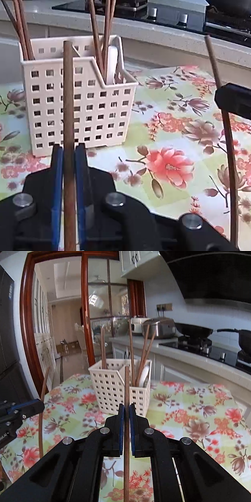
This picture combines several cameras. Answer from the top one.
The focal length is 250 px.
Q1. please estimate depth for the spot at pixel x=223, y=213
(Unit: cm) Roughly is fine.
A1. About 30 centimeters from the camera.

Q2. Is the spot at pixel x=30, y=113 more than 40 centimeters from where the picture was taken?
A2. No.

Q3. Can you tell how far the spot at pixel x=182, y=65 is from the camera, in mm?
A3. Approximately 689 millimeters.

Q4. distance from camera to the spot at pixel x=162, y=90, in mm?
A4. Roughly 558 millimeters.

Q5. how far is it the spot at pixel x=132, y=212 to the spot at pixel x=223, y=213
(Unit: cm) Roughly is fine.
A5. Looks like 28 centimeters.

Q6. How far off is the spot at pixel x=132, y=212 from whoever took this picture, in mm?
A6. Looks like 77 millimeters.

